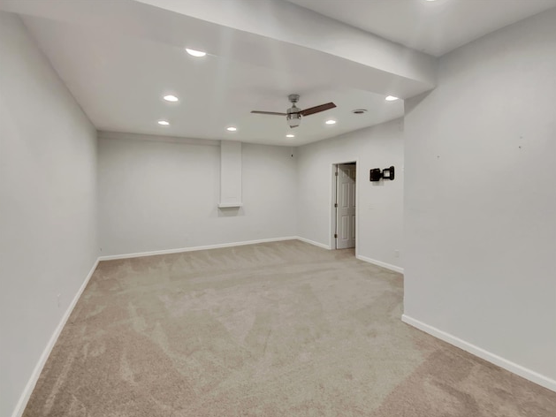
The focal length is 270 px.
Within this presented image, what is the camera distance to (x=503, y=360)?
2.13 meters

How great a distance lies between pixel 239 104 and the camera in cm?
376

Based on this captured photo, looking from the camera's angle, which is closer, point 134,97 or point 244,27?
point 244,27

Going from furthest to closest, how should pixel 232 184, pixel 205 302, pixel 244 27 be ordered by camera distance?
pixel 232 184 > pixel 205 302 > pixel 244 27

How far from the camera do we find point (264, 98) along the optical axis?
348cm

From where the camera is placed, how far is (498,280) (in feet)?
7.05

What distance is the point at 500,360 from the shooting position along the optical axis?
7.02 ft

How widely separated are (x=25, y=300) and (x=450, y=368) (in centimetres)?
316

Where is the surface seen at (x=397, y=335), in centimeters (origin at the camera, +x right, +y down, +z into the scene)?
(116, 123, 262)

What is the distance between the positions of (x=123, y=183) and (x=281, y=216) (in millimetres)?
3815

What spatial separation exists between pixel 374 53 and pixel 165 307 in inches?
133

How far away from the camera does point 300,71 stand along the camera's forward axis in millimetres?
2191

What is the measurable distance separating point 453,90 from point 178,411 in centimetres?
327

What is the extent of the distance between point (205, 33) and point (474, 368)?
3.10 meters

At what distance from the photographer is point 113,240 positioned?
5.53 meters

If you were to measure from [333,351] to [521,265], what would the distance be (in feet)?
5.27

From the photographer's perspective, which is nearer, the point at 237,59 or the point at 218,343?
the point at 237,59

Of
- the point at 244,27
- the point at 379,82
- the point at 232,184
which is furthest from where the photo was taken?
the point at 232,184

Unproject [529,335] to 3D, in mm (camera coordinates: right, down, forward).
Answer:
(1856, 938, 1991)

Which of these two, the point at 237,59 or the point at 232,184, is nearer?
the point at 237,59

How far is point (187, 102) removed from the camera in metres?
3.68

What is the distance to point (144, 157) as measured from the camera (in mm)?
5730

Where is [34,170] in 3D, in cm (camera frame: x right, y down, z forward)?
(-184, -28, 205)
